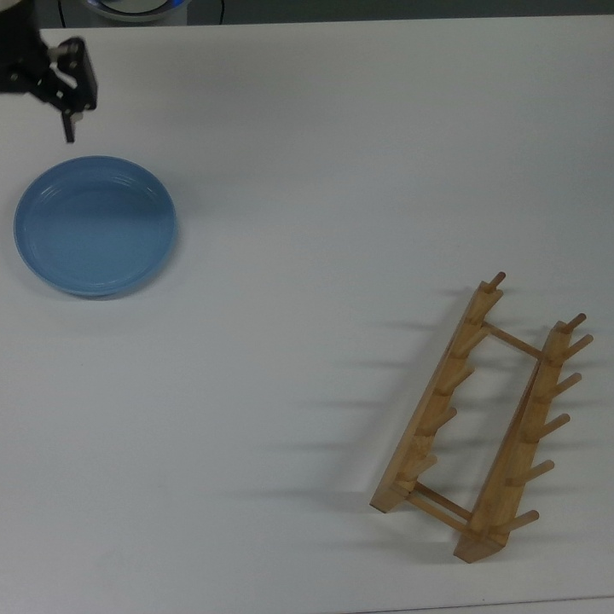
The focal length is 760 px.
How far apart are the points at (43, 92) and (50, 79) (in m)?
0.02
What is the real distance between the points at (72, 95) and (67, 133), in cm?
4.0
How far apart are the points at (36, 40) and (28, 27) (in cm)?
1.8
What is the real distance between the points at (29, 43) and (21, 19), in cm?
2.3
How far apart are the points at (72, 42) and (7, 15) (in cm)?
7.6
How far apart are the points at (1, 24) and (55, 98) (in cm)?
10.0
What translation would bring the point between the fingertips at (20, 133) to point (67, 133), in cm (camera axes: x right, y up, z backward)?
4.6, -0.4, 1.6
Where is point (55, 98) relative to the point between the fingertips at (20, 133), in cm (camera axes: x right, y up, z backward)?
4.3, 1.7, 5.5
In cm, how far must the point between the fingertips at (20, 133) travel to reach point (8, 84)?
7.3
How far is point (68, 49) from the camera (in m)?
0.62
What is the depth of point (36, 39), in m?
0.60
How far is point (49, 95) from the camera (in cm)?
64.5
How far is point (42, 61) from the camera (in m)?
0.62
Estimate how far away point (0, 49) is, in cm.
57.8
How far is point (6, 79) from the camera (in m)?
0.64
